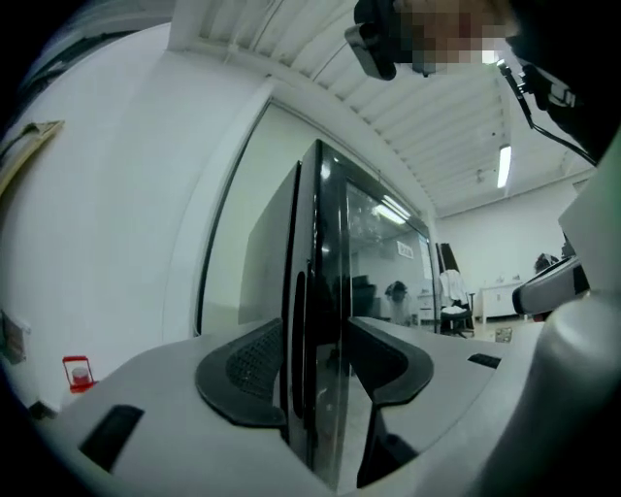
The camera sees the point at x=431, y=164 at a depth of 2.004 metres.
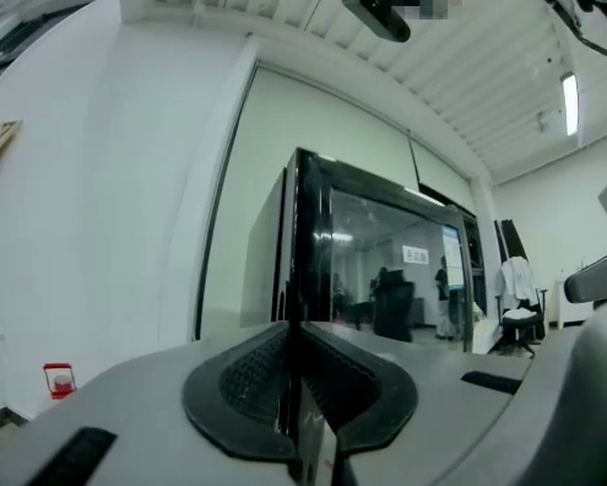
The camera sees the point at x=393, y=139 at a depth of 1.663 metres.
